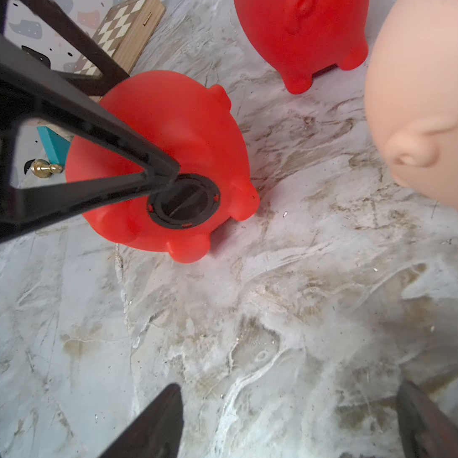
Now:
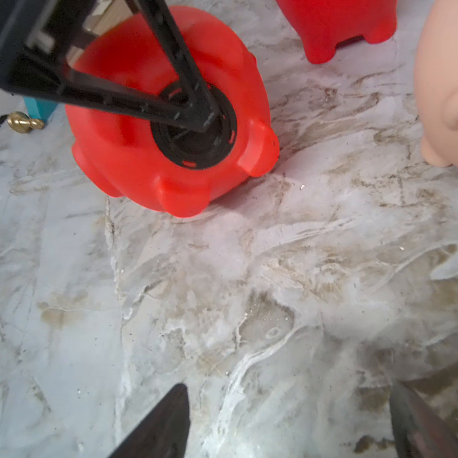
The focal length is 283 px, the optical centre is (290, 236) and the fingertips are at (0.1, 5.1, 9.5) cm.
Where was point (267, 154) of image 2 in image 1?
[249, 204]
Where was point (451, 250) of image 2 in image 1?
[421, 269]
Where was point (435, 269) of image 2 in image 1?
[406, 288]
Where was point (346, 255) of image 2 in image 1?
[325, 279]
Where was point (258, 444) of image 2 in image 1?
out of view
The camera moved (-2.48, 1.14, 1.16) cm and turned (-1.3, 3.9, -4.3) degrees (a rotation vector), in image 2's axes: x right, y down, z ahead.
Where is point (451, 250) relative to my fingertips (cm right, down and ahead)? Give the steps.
Match in image 1: (421, 269)
Lens distortion: small
Corrected for the turn = (421, 269) rotated by (1.3, -3.9, 4.3) degrees = (396, 270)
Shift in x = 396 − 451 = -55 px
Pixels from centre = 396 − 290 = 106 px
Depth = (focal length × move right − pixels from centre × move ahead) / shift = (283 × (-2.48) − 106 × 1.16) / (-55) = (-701.84 − 122.96) / (-55) = -824.8 / (-55) = 15.0 cm
Right of the camera = (x − centre x) × depth / focal length = (451 − 290) × 15.0 / 283 = 8.5 cm
Down from the camera = (y − centre y) × depth / focal length = (250 − 236) × 15.0 / 283 = 0.7 cm
From the fingertips = (right, down, depth) − fingertips = (8.5, 0.7, 15.0) − (0.1, 5.1, 9.5) = (8.4, -4.4, 5.5) cm
Would the fingertips close on that exact spot? no
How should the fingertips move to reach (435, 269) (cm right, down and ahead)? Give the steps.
Match in image 1: (406, 288)
Lens distortion: small
Corrected for the turn = (406, 288) rotated by (1.3, -3.9, 4.3) degrees = (380, 288)
Shift in x = 380 − 435 = -55 px
Pixels from centre = 380 − 290 = 90 px
Depth = (focal length × move right − pixels from centre × move ahead) / shift = (283 × (-2.48) − 90 × 1.16) / (-55) = (-701.84 − 104.4) / (-55) = -806.24 / (-55) = 14.7 cm
Right of the camera = (x − centre x) × depth / focal length = (435 − 290) × 14.7 / 283 = 7.5 cm
Down from the camera = (y − centre y) × depth / focal length = (269 − 236) × 14.7 / 283 = 1.7 cm
From the fingertips = (right, down, depth) − fingertips = (7.5, 1.7, 14.7) − (0.1, 5.1, 9.5) = (7.4, -3.4, 5.2) cm
Would the fingertips close on that exact spot? no
